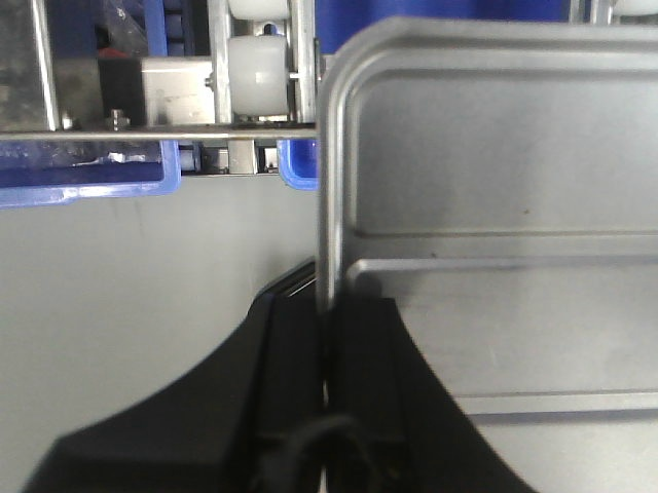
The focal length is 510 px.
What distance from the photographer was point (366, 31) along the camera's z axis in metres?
0.11

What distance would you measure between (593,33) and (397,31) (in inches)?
1.75

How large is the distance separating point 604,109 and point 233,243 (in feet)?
2.76

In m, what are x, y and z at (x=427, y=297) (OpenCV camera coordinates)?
(0.029, 0.020, 0.133)

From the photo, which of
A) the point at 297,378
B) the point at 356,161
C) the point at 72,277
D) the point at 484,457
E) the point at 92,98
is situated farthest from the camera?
the point at 72,277

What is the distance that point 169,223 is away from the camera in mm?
919

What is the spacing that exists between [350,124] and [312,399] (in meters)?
0.06

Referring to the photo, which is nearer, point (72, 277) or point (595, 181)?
point (595, 181)

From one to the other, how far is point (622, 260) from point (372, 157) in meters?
0.07

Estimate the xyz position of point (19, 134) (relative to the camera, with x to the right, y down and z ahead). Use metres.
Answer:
(-0.112, -0.034, 0.193)

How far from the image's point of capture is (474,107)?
4.75 inches

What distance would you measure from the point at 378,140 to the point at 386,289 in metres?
0.04

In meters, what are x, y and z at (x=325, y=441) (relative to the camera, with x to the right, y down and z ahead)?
(0.001, 0.034, 0.078)

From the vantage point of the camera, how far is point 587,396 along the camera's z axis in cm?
14.5

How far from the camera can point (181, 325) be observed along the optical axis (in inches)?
37.44

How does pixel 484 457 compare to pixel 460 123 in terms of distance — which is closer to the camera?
pixel 484 457

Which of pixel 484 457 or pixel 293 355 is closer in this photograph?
pixel 484 457

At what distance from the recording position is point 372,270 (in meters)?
0.13

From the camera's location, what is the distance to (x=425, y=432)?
72 mm

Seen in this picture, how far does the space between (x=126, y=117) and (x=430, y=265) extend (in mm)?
160

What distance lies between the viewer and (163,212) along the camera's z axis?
91.8 centimetres

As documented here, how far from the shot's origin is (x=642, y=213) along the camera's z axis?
0.13 m

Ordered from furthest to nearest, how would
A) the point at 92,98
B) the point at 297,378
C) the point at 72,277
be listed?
1. the point at 72,277
2. the point at 92,98
3. the point at 297,378
